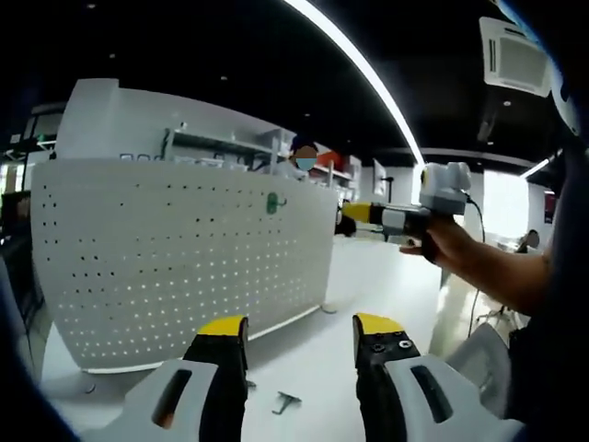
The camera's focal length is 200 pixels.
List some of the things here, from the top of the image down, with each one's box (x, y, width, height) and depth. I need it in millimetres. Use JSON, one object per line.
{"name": "white shelf", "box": [173, 132, 99, 24], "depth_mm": 1895}
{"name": "green pegboard hook", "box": [267, 192, 20, 23], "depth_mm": 400}

